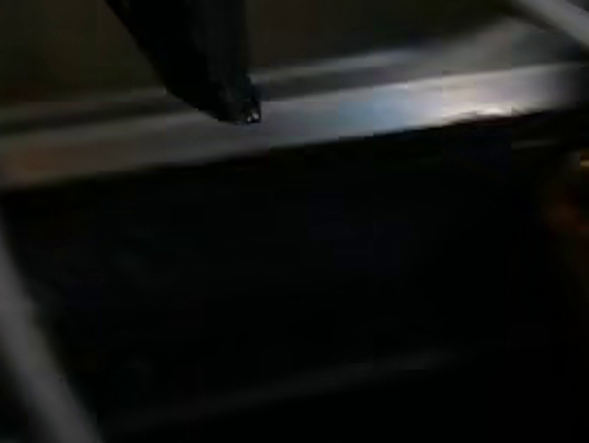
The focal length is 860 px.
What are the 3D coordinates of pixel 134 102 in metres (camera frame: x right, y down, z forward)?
(-0.056, -0.042, 0.307)

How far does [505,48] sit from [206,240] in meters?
0.138

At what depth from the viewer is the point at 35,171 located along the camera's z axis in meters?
0.303

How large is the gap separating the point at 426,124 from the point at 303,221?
66 millimetres

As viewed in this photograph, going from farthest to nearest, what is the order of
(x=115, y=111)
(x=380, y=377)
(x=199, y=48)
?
(x=380, y=377) → (x=115, y=111) → (x=199, y=48)

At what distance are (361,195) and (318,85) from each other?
5.5 centimetres

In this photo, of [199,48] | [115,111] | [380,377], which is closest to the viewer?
[199,48]

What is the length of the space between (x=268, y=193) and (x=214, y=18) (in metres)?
0.244

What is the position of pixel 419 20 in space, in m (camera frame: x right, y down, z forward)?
(0.046, -0.074, 0.312)

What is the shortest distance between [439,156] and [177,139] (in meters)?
0.101

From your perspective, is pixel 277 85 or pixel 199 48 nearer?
pixel 199 48

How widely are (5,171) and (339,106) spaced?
0.387 ft

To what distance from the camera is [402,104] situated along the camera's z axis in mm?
315

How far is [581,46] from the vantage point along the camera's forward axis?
0.980 ft

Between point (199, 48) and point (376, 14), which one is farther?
point (376, 14)

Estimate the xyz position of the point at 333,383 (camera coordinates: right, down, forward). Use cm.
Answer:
(1.7, 7.1, 38.0)

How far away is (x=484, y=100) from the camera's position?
12.46 inches

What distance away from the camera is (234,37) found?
0.096 meters

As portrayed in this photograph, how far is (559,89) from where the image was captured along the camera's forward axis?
12.43 inches

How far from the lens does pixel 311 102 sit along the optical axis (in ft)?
1.022

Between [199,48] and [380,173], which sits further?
[380,173]

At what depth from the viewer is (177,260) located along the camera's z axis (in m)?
0.352

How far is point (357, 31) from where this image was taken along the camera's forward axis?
1.022ft
